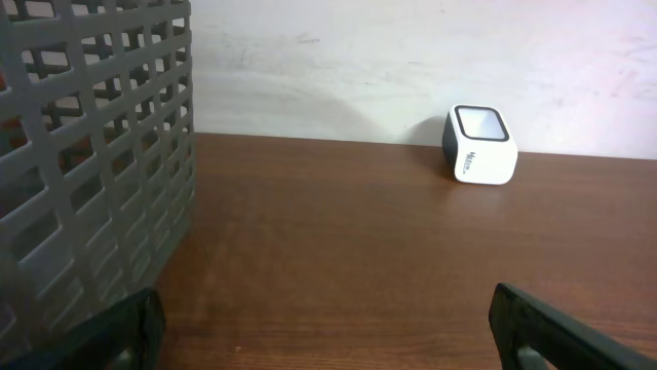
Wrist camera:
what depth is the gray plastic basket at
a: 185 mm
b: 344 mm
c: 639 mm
a: 185 mm

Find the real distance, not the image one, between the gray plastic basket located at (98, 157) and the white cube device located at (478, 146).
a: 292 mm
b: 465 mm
b: 465 mm

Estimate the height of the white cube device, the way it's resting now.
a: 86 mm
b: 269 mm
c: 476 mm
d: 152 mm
a: 86 mm

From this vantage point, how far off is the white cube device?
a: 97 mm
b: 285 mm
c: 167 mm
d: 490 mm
d: 490 mm

